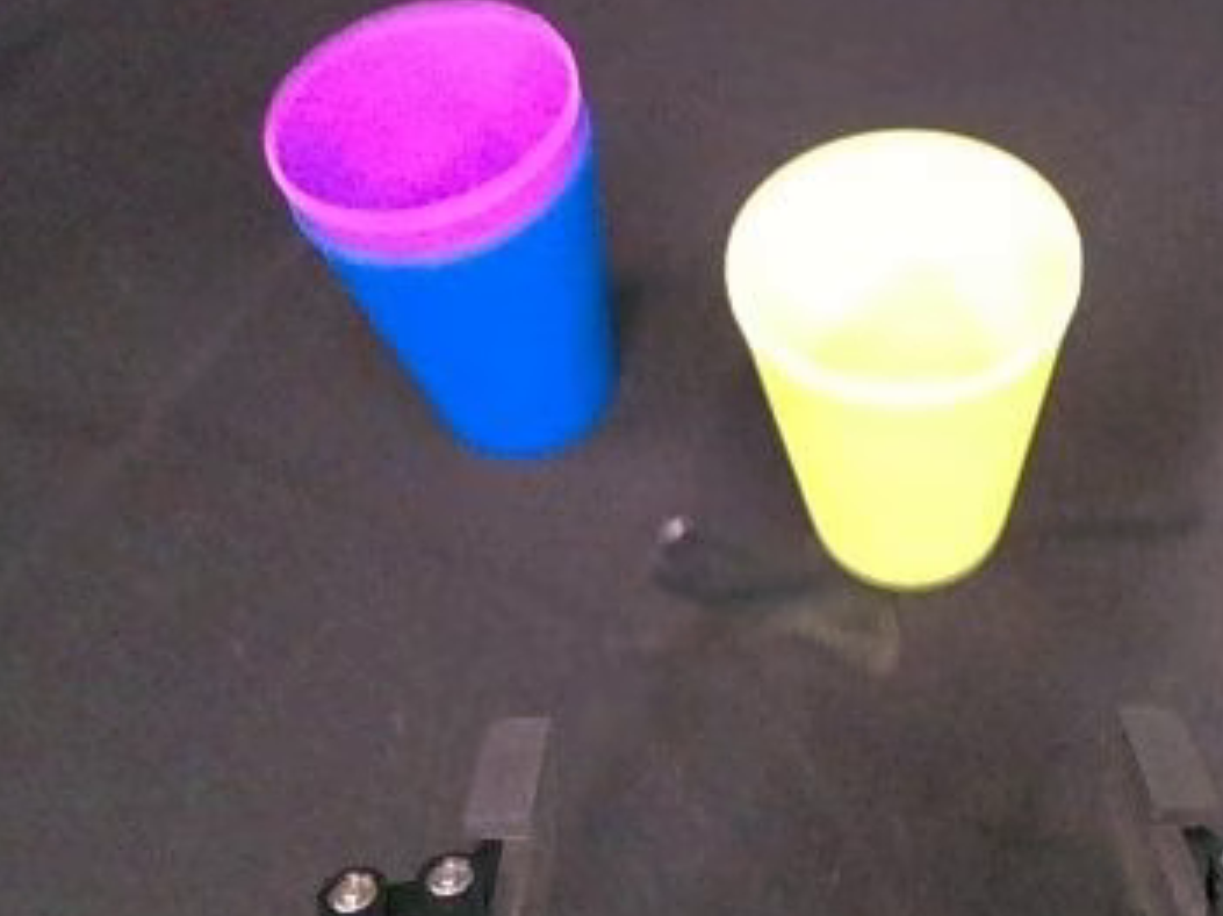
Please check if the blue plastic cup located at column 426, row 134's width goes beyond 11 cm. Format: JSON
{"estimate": false}
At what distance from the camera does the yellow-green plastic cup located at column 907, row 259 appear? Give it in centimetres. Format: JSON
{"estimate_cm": 28}
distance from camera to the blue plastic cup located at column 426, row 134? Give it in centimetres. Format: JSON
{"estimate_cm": 31}
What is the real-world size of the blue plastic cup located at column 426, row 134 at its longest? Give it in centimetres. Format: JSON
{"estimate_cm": 10}
